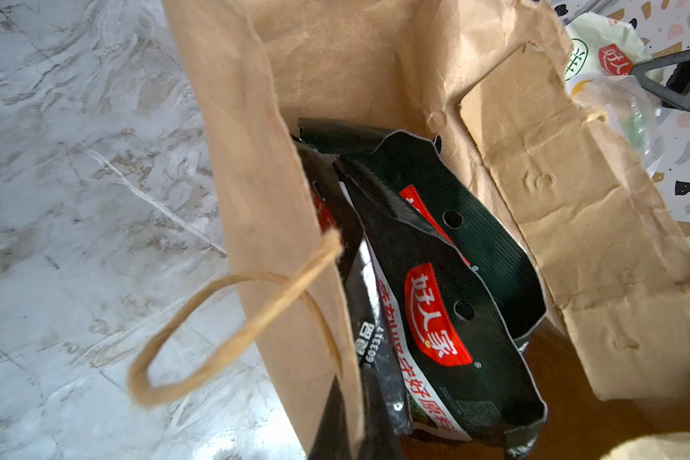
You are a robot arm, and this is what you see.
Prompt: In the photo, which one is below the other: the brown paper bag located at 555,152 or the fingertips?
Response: The fingertips appear below the brown paper bag located at 555,152 in the photo.

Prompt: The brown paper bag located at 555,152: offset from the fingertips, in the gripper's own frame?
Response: The TCP reaches the brown paper bag located at 555,152 after a tool-frame translation of 11.1 cm right, 5.9 cm up and 9.0 cm forward.

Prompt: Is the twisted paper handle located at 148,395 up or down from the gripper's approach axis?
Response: To aim directly at the twisted paper handle located at 148,395, the end effector must shift, in its own frame, down.

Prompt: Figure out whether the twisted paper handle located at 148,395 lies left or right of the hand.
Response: It's left for the twisted paper handle located at 148,395.

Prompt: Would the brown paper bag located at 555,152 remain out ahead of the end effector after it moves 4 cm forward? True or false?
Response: true

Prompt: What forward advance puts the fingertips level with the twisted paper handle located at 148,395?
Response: The twisted paper handle located at 148,395: 9.9 cm.

